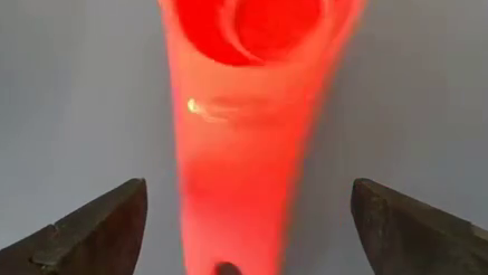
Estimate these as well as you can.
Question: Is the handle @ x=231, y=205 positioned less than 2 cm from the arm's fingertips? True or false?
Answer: True.

